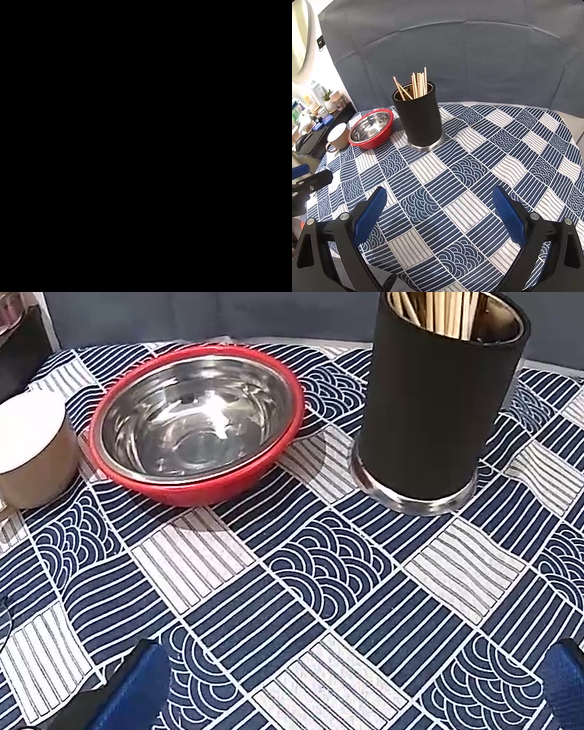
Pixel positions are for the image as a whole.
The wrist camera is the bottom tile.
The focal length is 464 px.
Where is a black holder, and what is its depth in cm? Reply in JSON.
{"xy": [440, 408], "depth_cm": 30.5}
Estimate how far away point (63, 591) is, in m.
0.307
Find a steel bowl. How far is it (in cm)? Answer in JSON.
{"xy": [198, 419], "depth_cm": 39.8}
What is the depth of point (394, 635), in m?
0.318
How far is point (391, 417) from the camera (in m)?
0.330
